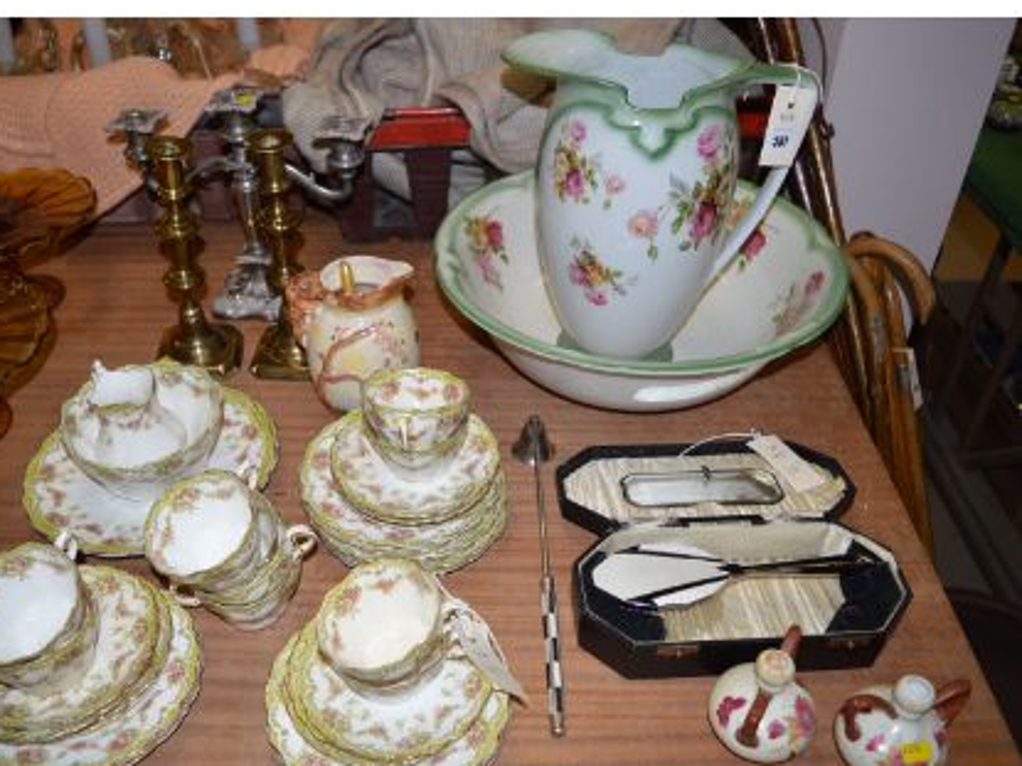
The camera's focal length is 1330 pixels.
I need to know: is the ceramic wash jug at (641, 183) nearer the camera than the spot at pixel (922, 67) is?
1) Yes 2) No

1

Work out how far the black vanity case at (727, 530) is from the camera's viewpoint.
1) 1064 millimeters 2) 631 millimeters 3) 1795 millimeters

1

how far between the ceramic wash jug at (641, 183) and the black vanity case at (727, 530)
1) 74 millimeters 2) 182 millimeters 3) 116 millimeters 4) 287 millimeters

4

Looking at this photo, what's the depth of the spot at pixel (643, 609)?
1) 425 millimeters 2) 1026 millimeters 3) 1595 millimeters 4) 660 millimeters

2

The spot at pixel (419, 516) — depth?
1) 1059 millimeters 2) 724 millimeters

1

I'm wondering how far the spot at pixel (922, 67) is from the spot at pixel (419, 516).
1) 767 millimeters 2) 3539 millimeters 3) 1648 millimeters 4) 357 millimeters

1

